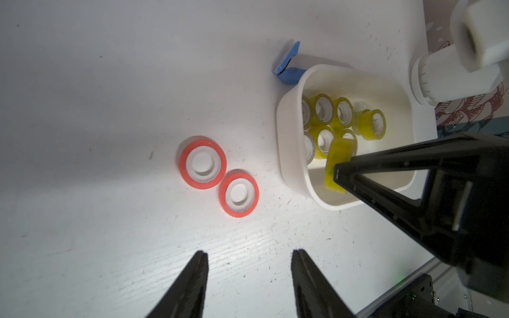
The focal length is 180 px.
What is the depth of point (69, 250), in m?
0.158
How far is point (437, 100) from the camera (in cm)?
41.8
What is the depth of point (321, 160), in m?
0.291
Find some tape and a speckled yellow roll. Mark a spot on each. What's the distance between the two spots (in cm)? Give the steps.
Tape: pixel (202, 163), depth ≈ 21.0 cm
Speckled yellow roll: pixel (343, 118), depth ≈ 30.7 cm
Gap across the image ≈ 22.7 cm
Depth gap = 30.7 − 21.0 = 9.7 cm
Total distance = √(gap across the image² + depth gap²) = √(22.7² + 9.7²) = 24.7 cm
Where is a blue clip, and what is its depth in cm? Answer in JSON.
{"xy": [289, 75], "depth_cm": 25.0}
